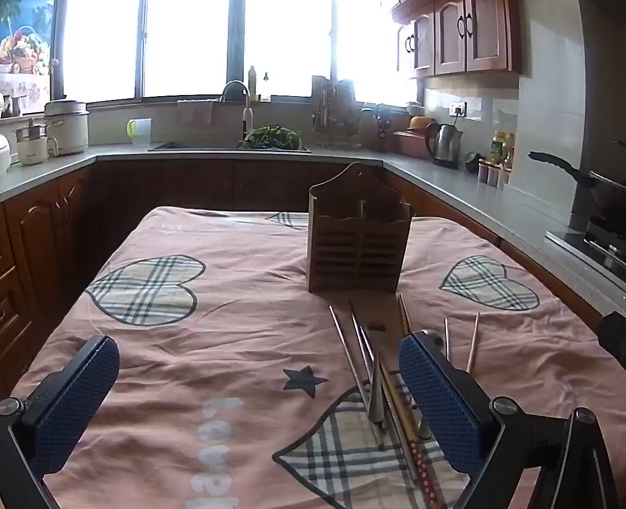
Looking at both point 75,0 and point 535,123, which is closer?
point 535,123

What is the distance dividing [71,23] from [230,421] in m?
2.754

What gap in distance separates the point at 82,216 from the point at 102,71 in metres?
1.275

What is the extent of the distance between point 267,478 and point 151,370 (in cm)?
16.5

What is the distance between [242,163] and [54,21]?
1898 mm

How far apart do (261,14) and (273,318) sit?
219.5 cm

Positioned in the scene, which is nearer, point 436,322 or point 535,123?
point 436,322

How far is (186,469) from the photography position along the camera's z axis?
212mm

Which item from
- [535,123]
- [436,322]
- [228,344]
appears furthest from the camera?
[535,123]

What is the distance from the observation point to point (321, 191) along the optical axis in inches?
19.93

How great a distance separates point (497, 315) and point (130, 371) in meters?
0.494

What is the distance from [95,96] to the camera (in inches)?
72.03

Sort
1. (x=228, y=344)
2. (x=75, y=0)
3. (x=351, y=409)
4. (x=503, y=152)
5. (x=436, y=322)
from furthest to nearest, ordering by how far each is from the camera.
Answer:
(x=75, y=0)
(x=503, y=152)
(x=436, y=322)
(x=228, y=344)
(x=351, y=409)

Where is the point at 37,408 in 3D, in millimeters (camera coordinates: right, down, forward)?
(-62, 38, 54)

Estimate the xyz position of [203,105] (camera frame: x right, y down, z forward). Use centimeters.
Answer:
(-63.4, -89.4, 181.5)

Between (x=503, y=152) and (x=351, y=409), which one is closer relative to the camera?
(x=351, y=409)

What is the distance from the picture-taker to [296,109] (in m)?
1.925

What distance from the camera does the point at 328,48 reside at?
1979mm

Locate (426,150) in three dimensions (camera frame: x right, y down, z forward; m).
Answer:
(0.644, -0.558, 1.748)

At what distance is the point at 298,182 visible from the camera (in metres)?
1.557

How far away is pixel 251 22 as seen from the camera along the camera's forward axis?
1.841 m

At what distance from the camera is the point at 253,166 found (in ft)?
4.914

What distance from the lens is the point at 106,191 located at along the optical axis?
1.421 metres
